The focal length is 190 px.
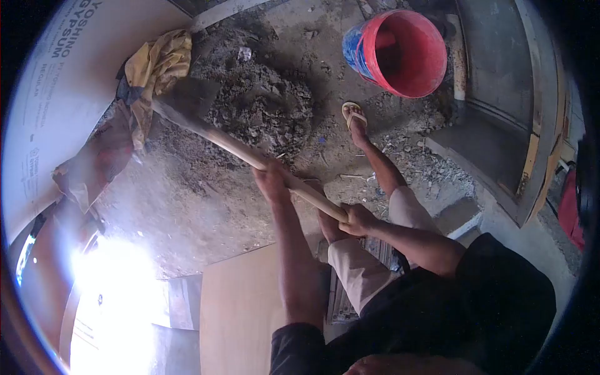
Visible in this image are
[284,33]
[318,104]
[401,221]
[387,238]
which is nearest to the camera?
[387,238]

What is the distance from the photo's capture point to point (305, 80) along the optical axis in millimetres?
801

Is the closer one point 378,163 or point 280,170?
point 280,170

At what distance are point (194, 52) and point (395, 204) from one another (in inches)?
43.64

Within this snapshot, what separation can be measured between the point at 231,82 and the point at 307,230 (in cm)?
104.9

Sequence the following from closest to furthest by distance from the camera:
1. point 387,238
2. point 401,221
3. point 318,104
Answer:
1. point 387,238
2. point 401,221
3. point 318,104

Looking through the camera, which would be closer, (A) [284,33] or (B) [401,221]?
(B) [401,221]

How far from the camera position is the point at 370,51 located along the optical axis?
420 mm

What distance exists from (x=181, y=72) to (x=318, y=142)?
0.806 meters

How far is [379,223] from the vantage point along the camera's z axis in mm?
463

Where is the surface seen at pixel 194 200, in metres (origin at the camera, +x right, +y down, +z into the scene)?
(-0.670, 0.109, 1.126)

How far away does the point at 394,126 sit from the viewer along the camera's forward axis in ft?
3.153

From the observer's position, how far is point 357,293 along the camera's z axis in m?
0.557

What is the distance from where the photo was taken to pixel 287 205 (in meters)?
0.444

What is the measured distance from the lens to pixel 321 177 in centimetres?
111.4

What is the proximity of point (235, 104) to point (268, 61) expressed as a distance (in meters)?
0.249

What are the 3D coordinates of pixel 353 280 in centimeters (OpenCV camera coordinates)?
(20.0, 34.3, 59.5)

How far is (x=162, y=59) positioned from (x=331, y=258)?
116.0 cm

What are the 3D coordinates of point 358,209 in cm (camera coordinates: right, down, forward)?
(16.7, 7.2, 50.2)

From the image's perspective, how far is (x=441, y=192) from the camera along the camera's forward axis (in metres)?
1.272

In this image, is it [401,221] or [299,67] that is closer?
[401,221]

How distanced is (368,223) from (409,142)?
2.713ft

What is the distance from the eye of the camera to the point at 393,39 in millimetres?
581
